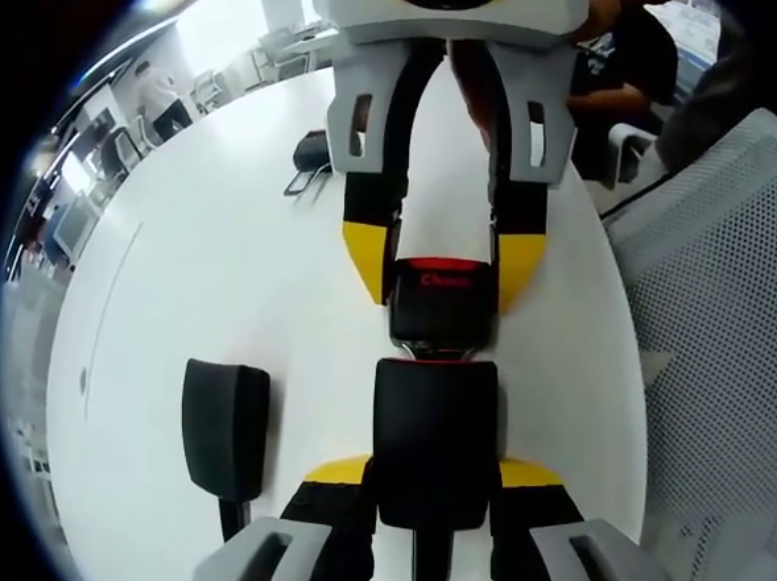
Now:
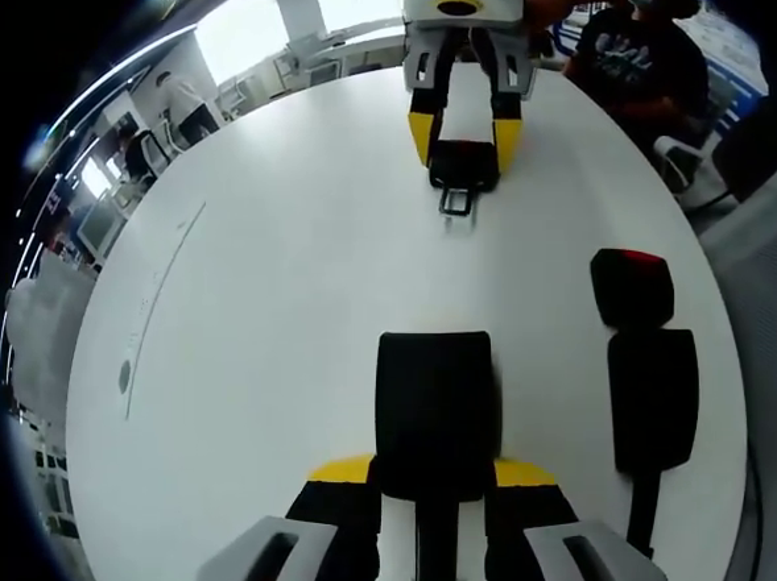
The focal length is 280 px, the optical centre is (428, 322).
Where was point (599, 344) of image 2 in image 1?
hidden
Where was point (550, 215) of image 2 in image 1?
hidden
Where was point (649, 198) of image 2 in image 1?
hidden
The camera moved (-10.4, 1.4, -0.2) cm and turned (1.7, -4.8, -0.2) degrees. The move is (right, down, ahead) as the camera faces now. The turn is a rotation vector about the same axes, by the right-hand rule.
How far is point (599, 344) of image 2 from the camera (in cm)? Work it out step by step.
Same point in image 1: hidden, so can't triangulate
Depth by eye ≈ 14.0 cm
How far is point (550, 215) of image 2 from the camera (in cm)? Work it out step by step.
Same point in image 1: hidden, so can't triangulate
Depth by eye ≈ 18.0 cm
